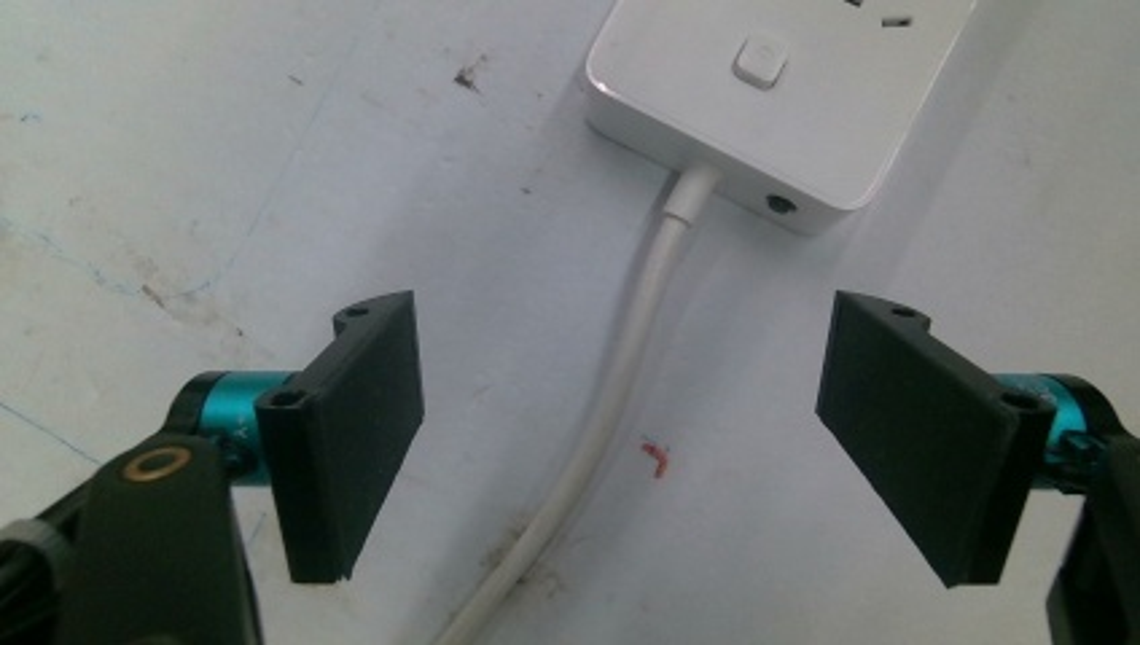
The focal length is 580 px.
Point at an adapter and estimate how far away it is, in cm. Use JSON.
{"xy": [770, 87], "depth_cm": 15.4}
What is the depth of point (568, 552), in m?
0.175
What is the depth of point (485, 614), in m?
0.173
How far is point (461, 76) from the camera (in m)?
0.191
